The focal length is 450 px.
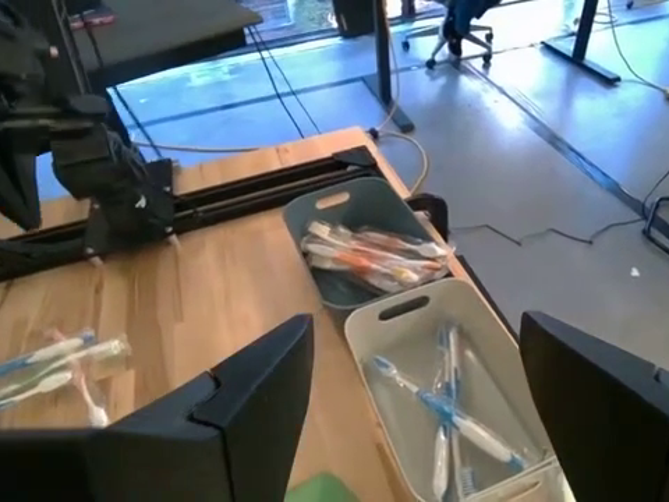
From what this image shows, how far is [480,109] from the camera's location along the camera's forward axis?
8.368ft

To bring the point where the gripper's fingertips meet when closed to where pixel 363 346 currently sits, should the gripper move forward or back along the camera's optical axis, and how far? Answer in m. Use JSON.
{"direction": "forward", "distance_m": 0.358}

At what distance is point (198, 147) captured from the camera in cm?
259.1

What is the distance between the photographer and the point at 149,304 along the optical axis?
0.599m

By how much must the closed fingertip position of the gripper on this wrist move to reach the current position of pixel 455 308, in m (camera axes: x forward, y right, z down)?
(0.361, 0.106, 0.043)

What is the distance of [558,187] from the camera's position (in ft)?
6.426

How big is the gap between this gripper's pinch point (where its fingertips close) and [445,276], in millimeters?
366

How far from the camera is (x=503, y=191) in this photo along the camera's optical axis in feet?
6.516

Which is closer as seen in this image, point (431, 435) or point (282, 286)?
point (431, 435)

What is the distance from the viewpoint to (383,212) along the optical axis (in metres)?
0.592

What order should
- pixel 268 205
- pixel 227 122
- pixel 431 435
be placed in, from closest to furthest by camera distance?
1. pixel 431 435
2. pixel 268 205
3. pixel 227 122

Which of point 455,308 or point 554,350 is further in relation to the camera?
point 455,308

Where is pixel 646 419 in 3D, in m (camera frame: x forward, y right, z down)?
(0.058, 0.044, 0.024)

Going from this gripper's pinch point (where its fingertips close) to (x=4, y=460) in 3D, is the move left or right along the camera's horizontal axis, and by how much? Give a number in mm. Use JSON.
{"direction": "left", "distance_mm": 48}

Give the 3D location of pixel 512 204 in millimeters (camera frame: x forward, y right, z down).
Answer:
(1915, 786, -207)

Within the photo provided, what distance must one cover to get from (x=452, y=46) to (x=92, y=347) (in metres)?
3.108

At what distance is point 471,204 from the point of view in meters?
1.952

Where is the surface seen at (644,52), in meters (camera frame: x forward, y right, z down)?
(2.783, 2.074, -1.334)

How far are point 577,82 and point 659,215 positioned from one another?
1290mm

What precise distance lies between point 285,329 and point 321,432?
1.253 ft

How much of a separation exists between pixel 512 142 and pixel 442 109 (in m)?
0.521

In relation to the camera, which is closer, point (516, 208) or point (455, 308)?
point (455, 308)

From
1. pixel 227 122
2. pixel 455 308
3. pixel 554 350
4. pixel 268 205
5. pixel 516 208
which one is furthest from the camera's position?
pixel 227 122

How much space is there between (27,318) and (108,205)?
17.2cm

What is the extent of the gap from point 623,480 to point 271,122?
2.799 m

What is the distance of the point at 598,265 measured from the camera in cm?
160.2

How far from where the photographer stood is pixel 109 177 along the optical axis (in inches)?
23.74
